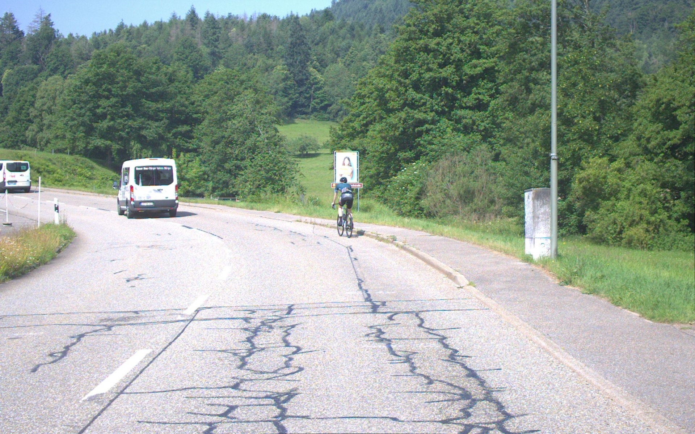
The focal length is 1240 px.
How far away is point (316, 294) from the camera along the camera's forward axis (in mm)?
17059

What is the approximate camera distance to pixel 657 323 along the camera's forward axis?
12.8 metres

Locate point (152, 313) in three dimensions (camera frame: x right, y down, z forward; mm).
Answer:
(-2415, 1253, 15592)

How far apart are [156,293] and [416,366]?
8.70 metres

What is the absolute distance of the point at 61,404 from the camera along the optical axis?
8909 mm

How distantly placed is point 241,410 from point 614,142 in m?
64.7

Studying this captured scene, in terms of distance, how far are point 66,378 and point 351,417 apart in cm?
321

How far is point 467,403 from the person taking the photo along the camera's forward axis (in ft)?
28.0

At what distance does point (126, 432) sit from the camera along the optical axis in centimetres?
775

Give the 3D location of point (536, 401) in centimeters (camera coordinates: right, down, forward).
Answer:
(133, 131, 864)

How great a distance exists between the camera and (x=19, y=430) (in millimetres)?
7957

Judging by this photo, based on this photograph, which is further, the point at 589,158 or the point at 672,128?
the point at 589,158

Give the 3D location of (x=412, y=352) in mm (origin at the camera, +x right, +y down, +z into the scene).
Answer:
(609, 1264, 11236)

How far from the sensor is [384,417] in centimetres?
811

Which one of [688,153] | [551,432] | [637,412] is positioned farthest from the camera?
[688,153]

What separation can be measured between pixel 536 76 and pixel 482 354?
224ft

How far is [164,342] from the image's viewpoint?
12.6 metres

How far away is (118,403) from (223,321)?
5.54 meters

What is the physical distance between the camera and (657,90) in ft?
232

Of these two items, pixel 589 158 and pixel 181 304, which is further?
pixel 589 158

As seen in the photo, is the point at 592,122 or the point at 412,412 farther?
the point at 592,122

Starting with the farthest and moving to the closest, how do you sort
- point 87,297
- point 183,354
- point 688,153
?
point 688,153 → point 87,297 → point 183,354

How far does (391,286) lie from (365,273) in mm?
2744
